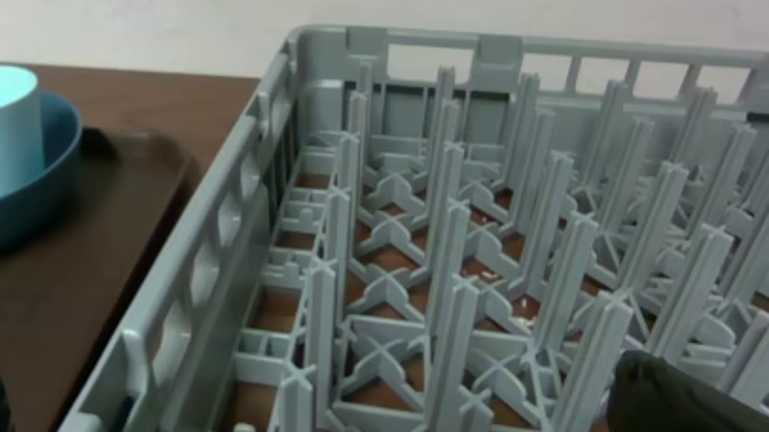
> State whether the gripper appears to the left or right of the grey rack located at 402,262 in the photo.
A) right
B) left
B) left
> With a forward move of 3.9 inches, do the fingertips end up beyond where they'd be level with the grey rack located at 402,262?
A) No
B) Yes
A) No
